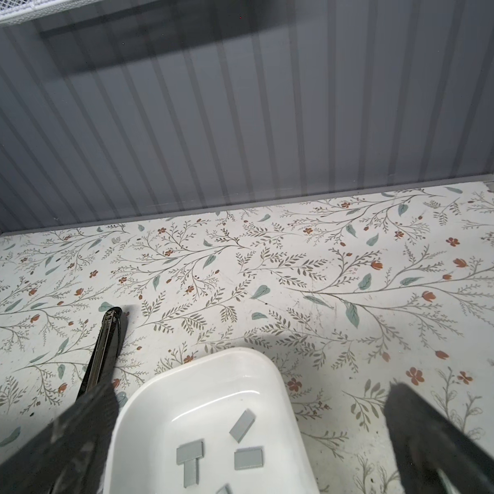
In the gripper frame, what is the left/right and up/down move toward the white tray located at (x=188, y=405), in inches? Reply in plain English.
You'd go 2.6 inches left and 7.9 inches down.
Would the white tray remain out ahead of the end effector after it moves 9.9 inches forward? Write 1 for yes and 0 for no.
0
